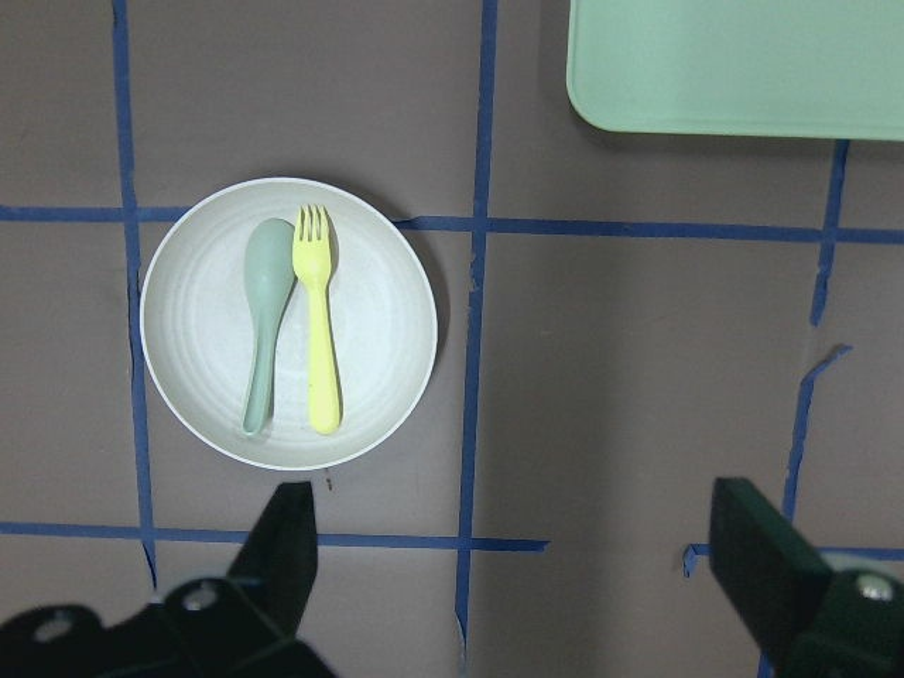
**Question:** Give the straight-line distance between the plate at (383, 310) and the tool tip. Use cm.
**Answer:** The gap is 31.8 centimetres.

